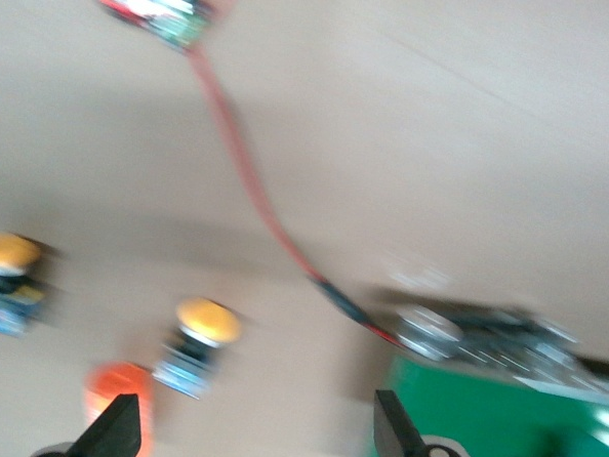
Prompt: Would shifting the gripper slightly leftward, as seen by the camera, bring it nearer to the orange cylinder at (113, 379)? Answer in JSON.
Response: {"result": "yes"}

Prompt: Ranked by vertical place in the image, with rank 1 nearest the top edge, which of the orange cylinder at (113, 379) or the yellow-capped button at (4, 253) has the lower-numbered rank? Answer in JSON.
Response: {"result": "the yellow-capped button"}

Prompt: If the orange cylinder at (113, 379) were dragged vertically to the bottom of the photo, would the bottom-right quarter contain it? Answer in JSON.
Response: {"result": "no"}

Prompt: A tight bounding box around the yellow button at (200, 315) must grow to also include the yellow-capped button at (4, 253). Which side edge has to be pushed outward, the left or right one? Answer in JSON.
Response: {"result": "left"}

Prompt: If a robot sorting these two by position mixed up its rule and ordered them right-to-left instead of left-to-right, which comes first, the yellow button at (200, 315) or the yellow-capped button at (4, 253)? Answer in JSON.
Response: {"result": "the yellow button"}

